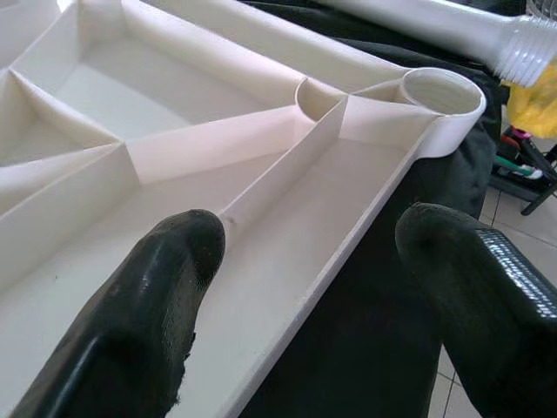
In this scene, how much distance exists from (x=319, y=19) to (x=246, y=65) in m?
0.13

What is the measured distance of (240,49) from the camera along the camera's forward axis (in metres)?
0.27

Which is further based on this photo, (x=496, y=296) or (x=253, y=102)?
(x=253, y=102)

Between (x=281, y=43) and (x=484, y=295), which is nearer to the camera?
(x=484, y=295)

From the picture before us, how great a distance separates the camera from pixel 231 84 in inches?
11.10

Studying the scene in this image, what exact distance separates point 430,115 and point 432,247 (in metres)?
0.18

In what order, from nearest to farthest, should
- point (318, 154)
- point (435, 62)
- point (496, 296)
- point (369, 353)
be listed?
point (496, 296) → point (369, 353) → point (318, 154) → point (435, 62)

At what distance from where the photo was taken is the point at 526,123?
2.841 feet

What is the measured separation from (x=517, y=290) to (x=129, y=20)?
1.136ft

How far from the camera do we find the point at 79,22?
11.24 inches

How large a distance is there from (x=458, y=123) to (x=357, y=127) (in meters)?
0.07

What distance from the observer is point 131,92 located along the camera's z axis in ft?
0.88

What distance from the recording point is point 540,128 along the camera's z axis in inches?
33.63

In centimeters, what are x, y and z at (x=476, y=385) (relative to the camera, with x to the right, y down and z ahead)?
(3.8, 3.4, 6.9)

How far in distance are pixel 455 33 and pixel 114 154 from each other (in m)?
0.32

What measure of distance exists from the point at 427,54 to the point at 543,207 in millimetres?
862

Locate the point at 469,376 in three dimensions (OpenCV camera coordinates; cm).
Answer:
(3.8, 3.4, 7.1)

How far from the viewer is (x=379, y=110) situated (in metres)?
0.24

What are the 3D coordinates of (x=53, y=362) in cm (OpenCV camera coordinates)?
(-3.7, 2.5, 5.7)

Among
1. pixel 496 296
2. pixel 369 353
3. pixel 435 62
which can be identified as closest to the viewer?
pixel 496 296

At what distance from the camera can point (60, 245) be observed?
7.15 inches

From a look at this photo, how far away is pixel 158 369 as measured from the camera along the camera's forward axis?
6.2cm

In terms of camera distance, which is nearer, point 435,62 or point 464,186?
point 464,186
